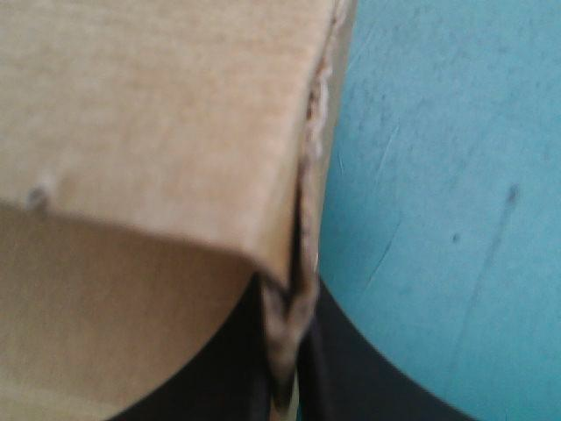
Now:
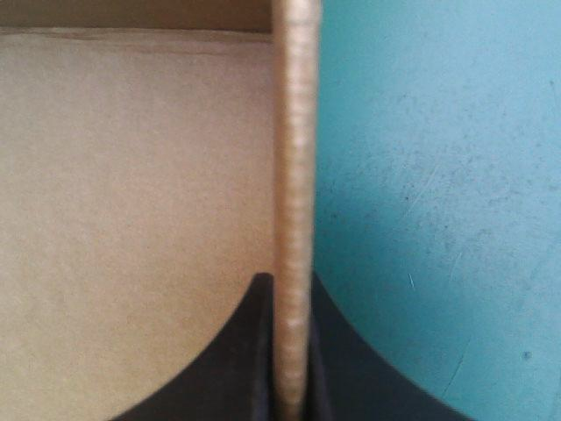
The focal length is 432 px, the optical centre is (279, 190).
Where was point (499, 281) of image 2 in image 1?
[435, 159]
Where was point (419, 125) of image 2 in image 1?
out of view
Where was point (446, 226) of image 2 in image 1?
[383, 96]
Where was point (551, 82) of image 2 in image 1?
out of view
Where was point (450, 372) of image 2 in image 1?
[376, 260]
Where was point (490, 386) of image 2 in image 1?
[417, 271]
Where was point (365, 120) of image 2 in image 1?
out of view
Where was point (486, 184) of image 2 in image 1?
[432, 44]
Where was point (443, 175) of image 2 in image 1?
[383, 31]
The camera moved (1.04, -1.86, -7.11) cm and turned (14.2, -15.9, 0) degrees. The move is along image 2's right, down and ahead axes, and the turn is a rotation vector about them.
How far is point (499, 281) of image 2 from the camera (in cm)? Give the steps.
In image 1: (435, 159)
Lens distortion: small
Without the rotation = (435, 159) rotated by (-14.2, 15.9, 0) degrees = (594, 271)
Parallax in x = 594 - 499 = 95 px
Pixels from centre = 594 - 279 = 315 px
Depth = (focal length × move right - pixels from centre × move ahead) / parallax = (432 × 1.04 - 315 × (-7.11)) / 95 = (449.28 - (-2239.65)) / 95 = 2688.93 / 95 = 28.3 cm
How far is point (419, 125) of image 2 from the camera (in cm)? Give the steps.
In image 1: out of view, so can't triangulate
Estimated depth ≈ 31.1 cm
